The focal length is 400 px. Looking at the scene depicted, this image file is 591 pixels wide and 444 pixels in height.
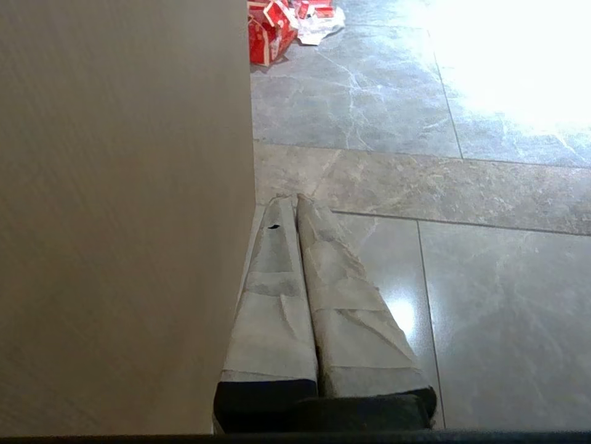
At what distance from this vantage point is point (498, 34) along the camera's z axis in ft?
5.513

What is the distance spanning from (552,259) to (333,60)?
0.974 meters

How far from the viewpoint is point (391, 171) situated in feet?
3.677

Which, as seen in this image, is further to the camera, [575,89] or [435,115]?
[575,89]

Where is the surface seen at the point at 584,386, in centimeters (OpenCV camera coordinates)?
(51.8, 29.8, 76.9)

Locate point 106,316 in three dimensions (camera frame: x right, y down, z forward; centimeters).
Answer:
(-12.4, 6.2, 25.2)

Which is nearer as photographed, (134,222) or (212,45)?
(134,222)

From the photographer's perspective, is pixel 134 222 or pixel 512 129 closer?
pixel 134 222

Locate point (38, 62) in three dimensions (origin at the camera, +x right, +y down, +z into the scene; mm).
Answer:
(-115, -71, 170)

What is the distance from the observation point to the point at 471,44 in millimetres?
1620

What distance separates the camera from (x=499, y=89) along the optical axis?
1414 millimetres

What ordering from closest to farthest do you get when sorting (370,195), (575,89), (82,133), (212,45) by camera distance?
(82,133)
(212,45)
(370,195)
(575,89)

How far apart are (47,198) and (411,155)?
1.093m

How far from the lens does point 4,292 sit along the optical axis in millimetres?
159

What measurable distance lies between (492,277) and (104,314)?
33.96 inches

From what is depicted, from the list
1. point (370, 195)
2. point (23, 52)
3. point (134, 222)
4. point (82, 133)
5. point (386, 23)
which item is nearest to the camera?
point (23, 52)

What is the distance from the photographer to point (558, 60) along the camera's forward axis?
5.091 ft

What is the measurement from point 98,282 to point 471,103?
1370mm

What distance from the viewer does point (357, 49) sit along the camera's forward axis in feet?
5.116

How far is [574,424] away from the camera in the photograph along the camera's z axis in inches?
28.52

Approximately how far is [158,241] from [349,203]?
0.742m

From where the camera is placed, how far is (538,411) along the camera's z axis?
734 millimetres

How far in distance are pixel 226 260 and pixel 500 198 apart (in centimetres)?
75.6
